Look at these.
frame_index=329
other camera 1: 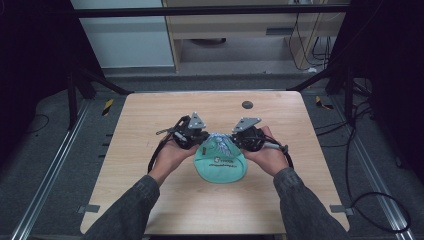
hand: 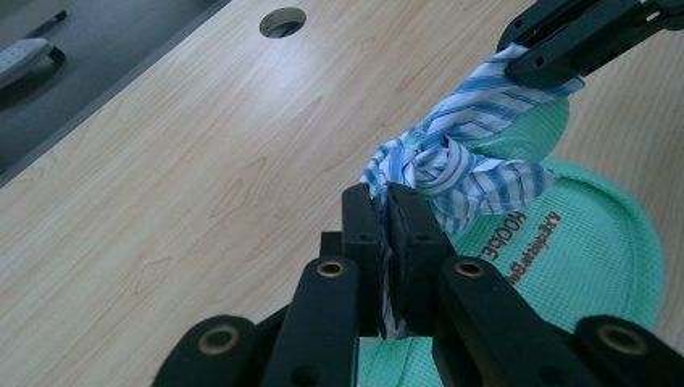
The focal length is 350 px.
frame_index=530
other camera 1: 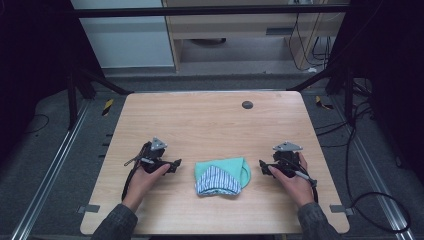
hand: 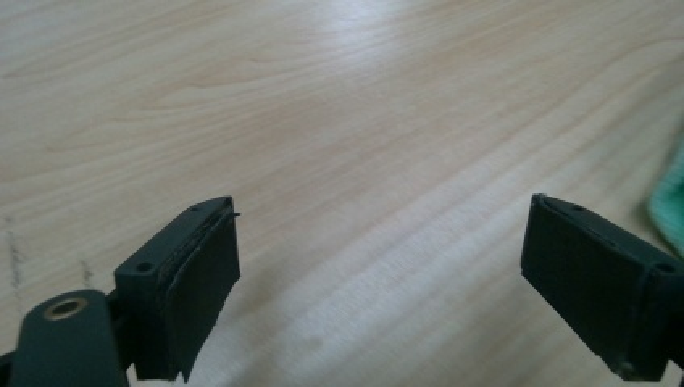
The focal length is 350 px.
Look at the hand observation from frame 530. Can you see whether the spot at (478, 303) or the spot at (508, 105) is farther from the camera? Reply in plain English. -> That's the spot at (508, 105).
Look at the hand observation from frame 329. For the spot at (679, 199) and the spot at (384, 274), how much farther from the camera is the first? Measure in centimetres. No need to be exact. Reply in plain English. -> I'd say 12 centimetres.
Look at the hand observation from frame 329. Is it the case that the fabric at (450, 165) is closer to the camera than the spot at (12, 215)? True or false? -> True
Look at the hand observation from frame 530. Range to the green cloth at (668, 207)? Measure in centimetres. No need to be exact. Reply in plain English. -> I'd say 13 centimetres.
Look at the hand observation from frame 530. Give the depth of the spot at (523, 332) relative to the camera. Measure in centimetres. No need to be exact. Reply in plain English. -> Looks like 11 centimetres.
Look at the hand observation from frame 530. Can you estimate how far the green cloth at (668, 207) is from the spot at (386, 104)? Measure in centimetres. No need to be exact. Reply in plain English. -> About 11 centimetres apart.
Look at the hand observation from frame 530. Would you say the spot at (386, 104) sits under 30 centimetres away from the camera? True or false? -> True
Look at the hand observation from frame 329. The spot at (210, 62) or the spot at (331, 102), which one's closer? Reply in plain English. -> I'd say the spot at (331, 102).
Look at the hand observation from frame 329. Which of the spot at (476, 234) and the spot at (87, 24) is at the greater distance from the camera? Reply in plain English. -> The spot at (87, 24) is deeper.
